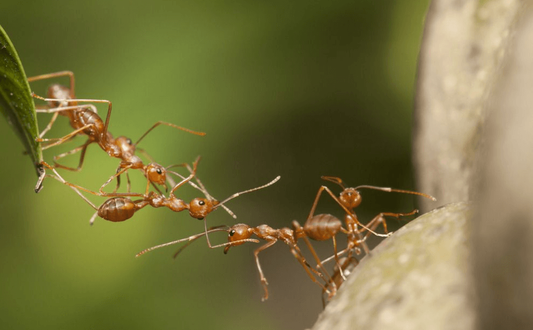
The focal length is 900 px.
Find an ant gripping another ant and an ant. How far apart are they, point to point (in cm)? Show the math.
Ant gripping another ant: pixel (155, 199), depth ≈ 6.7 cm
Ant: pixel (270, 239), depth ≈ 6.5 cm
Offset in the image plane ≈ 0.9 cm
Depth offset = 6.7 - 6.5 = 0.2 cm
Total distance = √(offset in the image plane² + depth offset²) = √(0.9² + 0.2²) = 0.9 cm
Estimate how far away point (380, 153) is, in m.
0.082
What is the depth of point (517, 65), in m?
0.041
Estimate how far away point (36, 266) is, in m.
0.082
